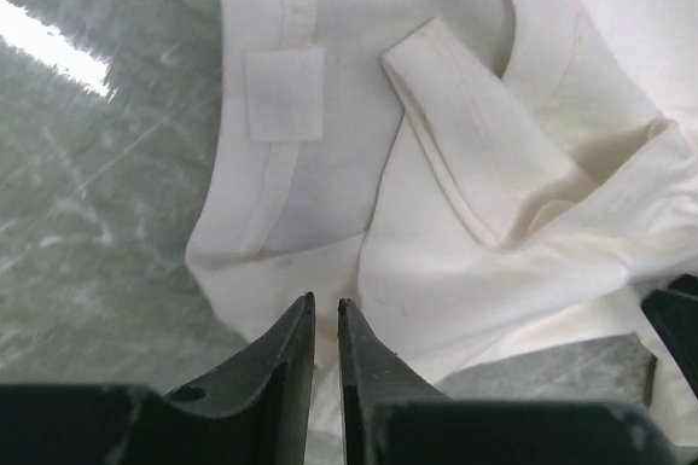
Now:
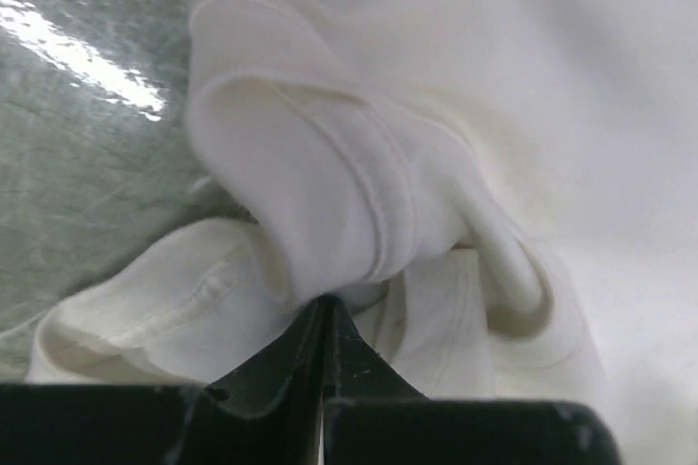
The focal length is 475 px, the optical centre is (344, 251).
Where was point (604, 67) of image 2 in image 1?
out of view
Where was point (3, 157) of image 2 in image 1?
out of view
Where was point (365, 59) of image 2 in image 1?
out of view
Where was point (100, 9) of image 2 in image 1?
out of view
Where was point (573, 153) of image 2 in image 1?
out of view
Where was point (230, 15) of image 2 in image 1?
out of view
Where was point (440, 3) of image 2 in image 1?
out of view
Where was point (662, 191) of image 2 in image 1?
out of view
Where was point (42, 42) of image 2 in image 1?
out of view
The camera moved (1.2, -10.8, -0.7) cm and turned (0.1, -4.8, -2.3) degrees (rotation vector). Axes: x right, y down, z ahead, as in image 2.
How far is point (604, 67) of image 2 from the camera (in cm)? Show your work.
In image 1: out of view, so can't triangulate
Depth by eye ≈ 12.8 cm
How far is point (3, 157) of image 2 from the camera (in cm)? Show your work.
In image 1: out of view, so can't triangulate
Depth by eye ≈ 11.1 cm
